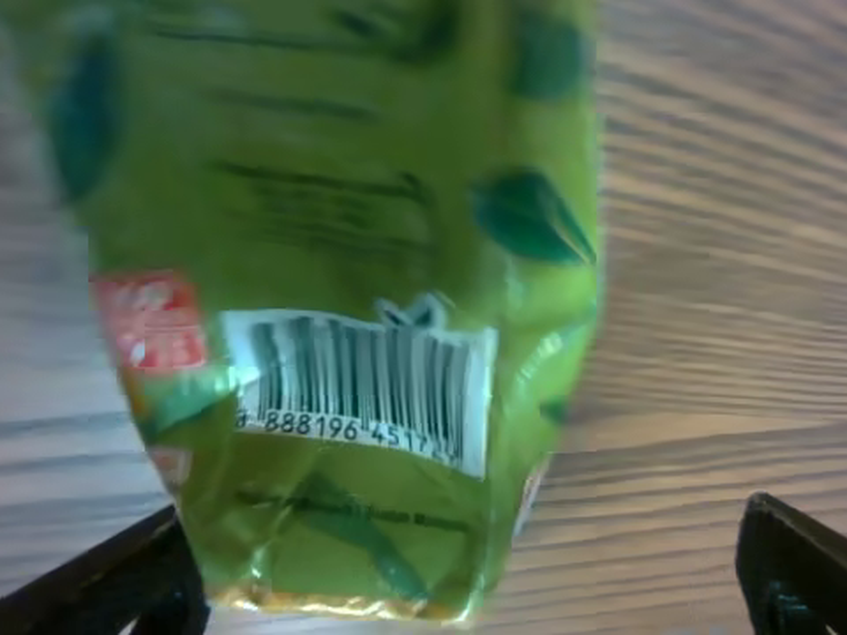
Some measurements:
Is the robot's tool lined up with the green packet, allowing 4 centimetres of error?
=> No
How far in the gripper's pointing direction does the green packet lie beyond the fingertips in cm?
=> 1.6 centimetres
